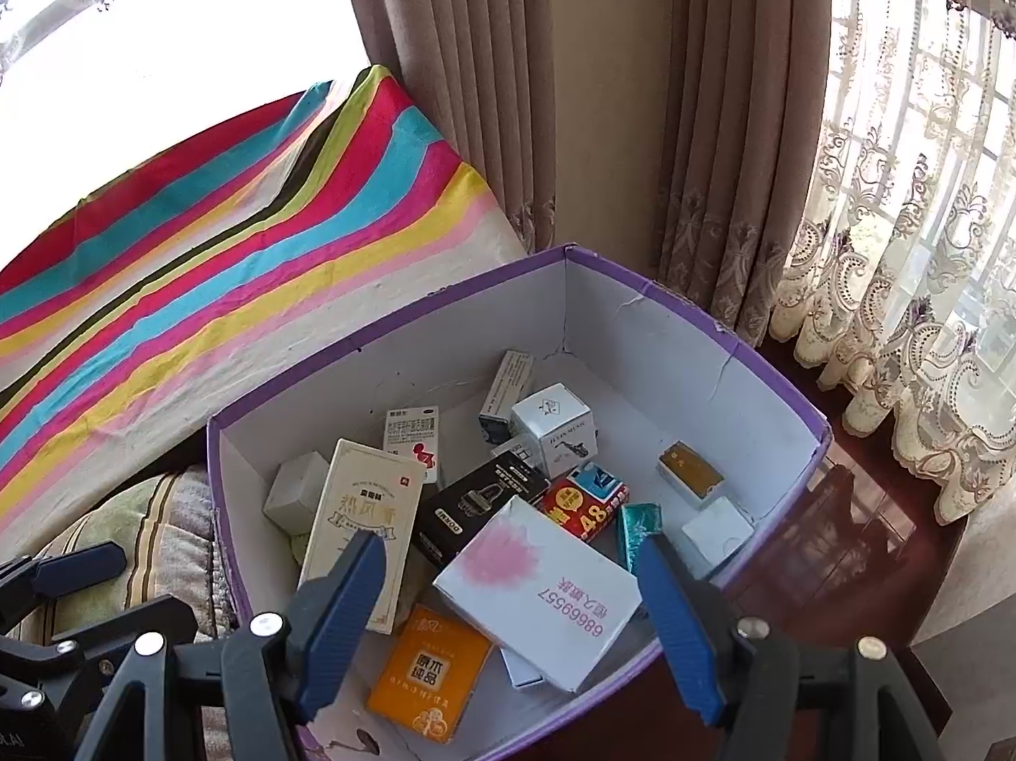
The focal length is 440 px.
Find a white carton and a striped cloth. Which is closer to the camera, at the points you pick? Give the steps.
White carton: at (555, 418), depth ~ 27.7 cm
Striped cloth: at (319, 210), depth ~ 43.0 cm
Compare the depths: 27.7 < 43.0
Closer: white carton
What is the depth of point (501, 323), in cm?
33.7
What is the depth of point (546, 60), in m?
0.52
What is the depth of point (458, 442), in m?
0.34
